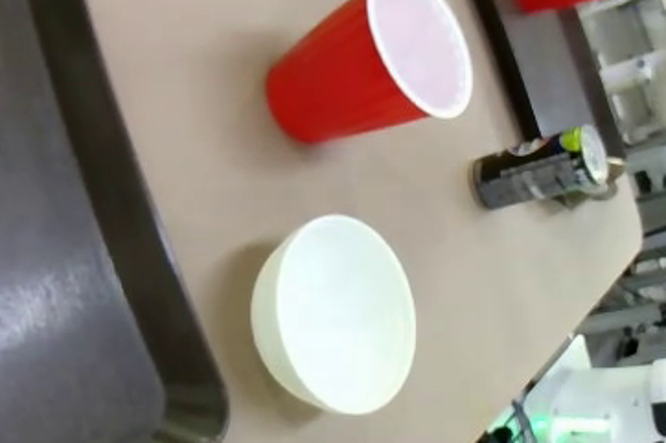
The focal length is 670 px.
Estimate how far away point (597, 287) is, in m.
0.795
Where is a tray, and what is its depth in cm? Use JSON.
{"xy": [8, 370], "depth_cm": 25.6}
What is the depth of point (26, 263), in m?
0.271
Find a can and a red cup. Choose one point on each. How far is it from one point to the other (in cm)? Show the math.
Can: at (560, 164), depth ≈ 53.6 cm
Red cup: at (383, 61), depth ≈ 34.1 cm
Offset in the image plane ≈ 14.7 cm
Depth offset = 53.6 - 34.1 = 19.5 cm
Distance = sqrt(offset in the image plane^2 + depth offset^2) = sqrt(14.7^2 + 19.5^2) = 24.4 cm
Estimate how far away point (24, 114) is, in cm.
27.9
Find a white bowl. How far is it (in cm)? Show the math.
Location: (332, 300)
Edge pixels: (333, 215), (333, 410)
Span in pixels = 410 - 215 = 195 px
Real span ≈ 10.8 cm
Distance from the camera = focal length * real span / span in pixels = 670 * 10.8 / 195 = 37.1 cm
